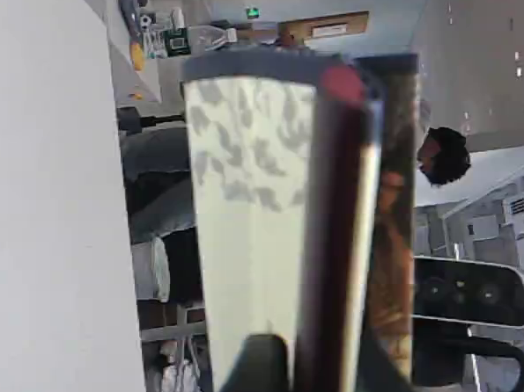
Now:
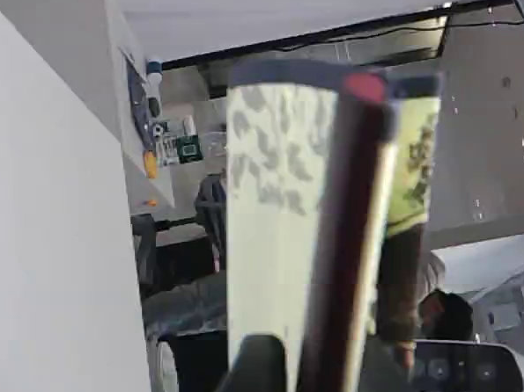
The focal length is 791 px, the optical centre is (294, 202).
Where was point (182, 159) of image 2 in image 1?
[170, 52]
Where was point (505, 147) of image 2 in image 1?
[497, 58]
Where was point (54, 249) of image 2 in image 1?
[35, 131]
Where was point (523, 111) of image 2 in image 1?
[519, 22]
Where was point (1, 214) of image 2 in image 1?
out of view
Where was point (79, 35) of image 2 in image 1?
out of view
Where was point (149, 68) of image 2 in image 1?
out of view
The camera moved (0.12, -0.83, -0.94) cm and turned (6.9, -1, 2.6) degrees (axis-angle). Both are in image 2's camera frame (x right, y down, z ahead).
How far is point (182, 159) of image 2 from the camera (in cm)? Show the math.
Same point in image 1: (170, 52)
Lens distortion: small
Without the rotation = (170, 52) rotated by (-6.9, 1, -2.6) degrees = (181, 155)
Shift in y = 155 - 159 = -4 px, too small to triangulate
Depth ≈ 198.9 cm
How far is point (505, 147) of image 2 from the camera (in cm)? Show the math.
Same point in image 1: (497, 58)
Lens distortion: small
Without the rotation = (497, 58) rotated by (-6.9, 1, -2.6) degrees = (504, 145)
Shift in y = 145 - 147 = -2 px, too small to triangulate
Depth ≈ 559.2 cm
